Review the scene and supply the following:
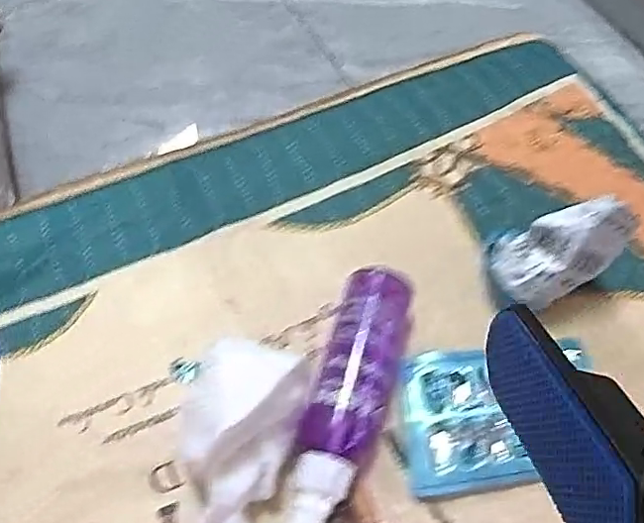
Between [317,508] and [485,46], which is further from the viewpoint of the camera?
[485,46]

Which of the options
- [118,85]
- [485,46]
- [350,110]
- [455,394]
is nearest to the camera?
[455,394]

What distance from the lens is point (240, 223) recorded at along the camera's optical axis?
32.5 cm

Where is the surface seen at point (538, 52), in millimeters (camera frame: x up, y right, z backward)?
(143, 161, -406)

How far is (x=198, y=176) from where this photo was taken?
0.338 metres

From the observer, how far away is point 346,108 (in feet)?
1.213

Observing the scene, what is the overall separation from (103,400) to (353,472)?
119 millimetres

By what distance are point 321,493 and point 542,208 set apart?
0.203 m

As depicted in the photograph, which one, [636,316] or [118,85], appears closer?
[636,316]

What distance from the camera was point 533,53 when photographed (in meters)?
0.403

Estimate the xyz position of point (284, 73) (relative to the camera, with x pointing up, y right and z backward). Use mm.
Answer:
(229, -44, -722)

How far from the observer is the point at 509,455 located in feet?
0.856

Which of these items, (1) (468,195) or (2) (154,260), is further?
(1) (468,195)

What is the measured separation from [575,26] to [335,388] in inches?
30.37

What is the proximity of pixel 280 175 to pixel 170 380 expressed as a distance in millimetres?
132

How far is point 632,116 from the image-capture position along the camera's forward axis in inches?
28.10

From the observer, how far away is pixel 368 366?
0.852ft

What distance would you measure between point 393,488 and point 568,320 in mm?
126

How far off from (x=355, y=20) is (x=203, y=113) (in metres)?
0.263

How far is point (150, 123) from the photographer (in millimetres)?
670

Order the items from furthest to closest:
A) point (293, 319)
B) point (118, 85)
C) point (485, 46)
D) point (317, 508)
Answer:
point (118, 85)
point (485, 46)
point (293, 319)
point (317, 508)

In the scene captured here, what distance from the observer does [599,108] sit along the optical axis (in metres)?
0.377

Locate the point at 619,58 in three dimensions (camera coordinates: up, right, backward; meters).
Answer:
(0.268, 0.439, -0.773)
